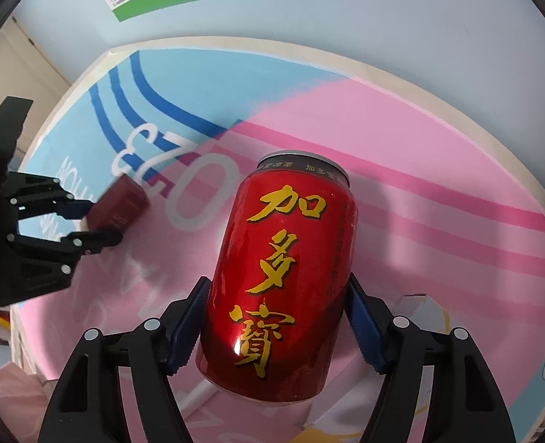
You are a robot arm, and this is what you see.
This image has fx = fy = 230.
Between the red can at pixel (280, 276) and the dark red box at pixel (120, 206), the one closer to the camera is the red can.
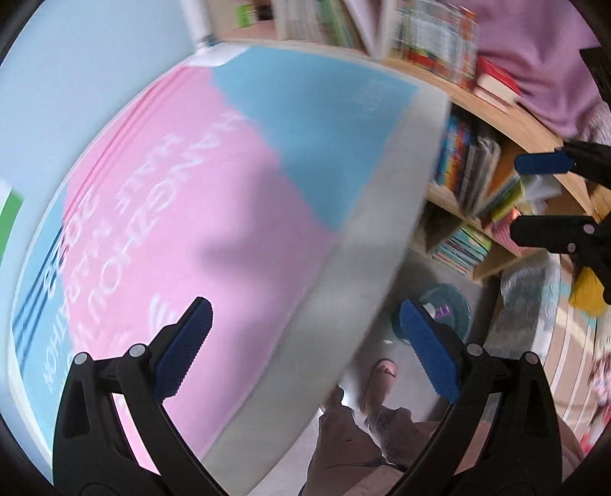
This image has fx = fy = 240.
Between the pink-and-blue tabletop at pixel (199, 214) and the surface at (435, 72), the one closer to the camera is the pink-and-blue tabletop at pixel (199, 214).
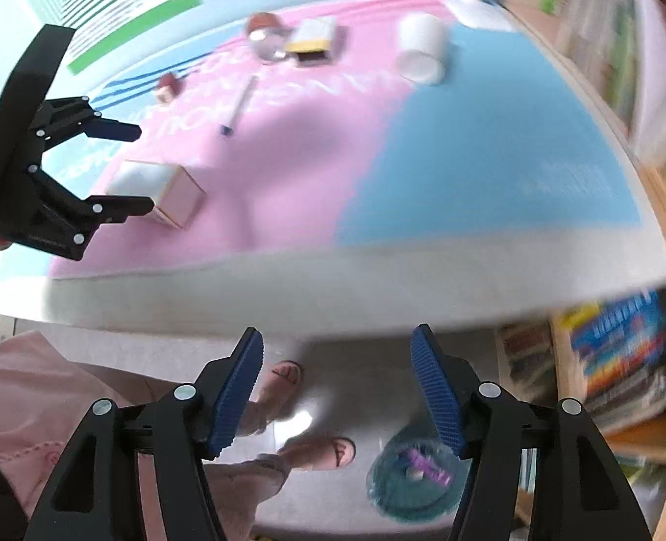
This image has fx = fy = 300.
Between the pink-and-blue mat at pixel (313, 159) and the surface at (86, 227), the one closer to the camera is the surface at (86, 227).
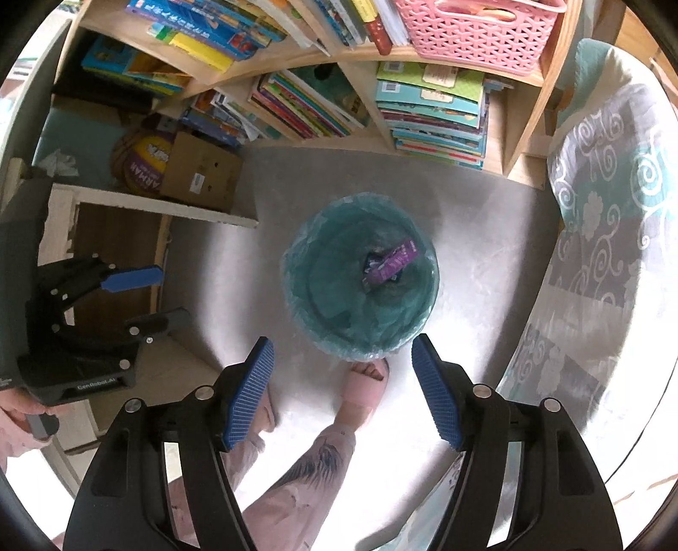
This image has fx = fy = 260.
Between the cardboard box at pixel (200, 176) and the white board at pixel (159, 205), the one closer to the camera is the white board.
